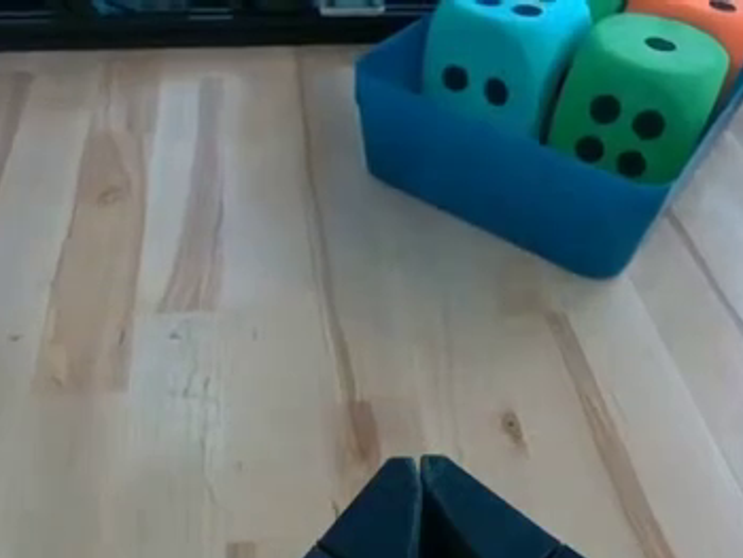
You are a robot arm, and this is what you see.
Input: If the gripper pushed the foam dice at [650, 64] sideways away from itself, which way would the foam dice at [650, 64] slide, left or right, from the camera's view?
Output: right
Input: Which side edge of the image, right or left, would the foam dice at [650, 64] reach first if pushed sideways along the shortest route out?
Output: right
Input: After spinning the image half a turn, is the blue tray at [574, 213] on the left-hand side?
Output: yes
